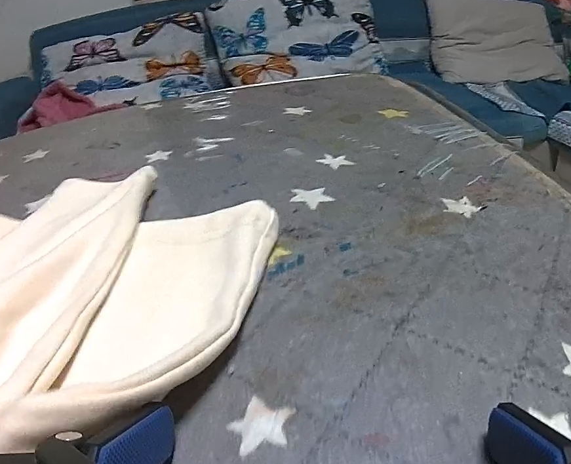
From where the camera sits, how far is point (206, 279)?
0.669 feet

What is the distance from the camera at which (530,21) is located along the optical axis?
1.744 metres

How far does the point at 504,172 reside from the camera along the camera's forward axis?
29.3 cm

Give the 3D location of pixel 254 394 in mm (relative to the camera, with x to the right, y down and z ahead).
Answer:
(-11, 56, 163)

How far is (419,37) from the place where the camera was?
182.2 centimetres

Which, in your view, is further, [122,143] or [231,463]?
[122,143]

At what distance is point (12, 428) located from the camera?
11.4 cm

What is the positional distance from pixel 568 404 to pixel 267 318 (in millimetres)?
121

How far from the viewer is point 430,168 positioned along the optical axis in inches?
11.78

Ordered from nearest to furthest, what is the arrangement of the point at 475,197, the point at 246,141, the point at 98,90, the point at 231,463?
the point at 231,463 → the point at 475,197 → the point at 246,141 → the point at 98,90

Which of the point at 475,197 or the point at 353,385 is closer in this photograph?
the point at 353,385

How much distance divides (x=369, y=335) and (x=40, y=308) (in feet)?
0.454

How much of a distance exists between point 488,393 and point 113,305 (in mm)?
151

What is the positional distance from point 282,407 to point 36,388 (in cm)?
9.0

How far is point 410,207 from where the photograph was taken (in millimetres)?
260

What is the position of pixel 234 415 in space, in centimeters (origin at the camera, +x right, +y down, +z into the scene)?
(-1.8, 6.1, 15.6)

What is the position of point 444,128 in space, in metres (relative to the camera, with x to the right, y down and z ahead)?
(0.119, -0.081, 0.354)

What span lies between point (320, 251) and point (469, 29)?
1.848 meters

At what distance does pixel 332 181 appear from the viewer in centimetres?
28.9

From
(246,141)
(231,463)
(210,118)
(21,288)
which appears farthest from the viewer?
(210,118)

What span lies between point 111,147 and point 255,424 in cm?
28.3

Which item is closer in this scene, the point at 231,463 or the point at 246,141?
the point at 231,463

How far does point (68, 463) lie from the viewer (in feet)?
0.245
